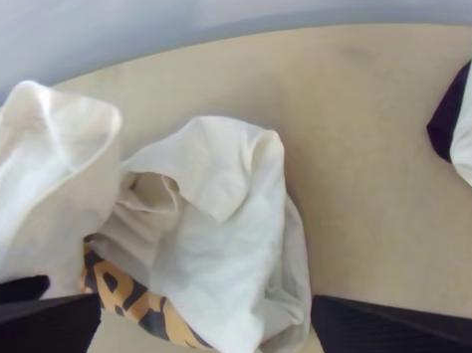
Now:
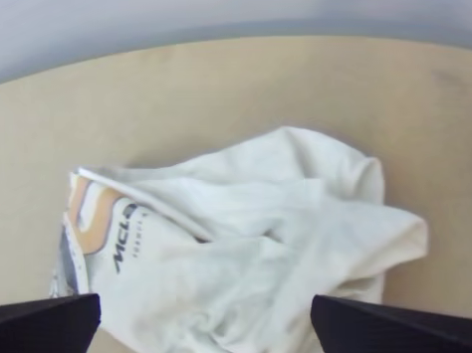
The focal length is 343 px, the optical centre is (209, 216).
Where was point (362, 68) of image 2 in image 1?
[275, 57]
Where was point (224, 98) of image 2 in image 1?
[163, 102]
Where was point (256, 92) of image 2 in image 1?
[187, 93]
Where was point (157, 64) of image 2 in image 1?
[110, 80]
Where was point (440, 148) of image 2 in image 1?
[348, 114]
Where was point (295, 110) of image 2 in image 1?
[219, 103]
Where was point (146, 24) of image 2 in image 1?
[99, 47]
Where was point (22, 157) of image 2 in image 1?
hidden
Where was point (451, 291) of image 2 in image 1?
[372, 239]
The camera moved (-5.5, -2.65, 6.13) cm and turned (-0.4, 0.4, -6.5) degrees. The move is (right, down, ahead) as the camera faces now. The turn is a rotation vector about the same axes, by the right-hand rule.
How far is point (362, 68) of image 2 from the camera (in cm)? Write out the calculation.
Same point in image 1: (275, 57)
Lens distortion: too large to triangulate
Depth by eye ~ 27.2 cm
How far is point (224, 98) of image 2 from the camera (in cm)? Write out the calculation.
Same point in image 1: (163, 102)
Lens distortion: too large to triangulate
Depth by eye ~ 31.4 cm
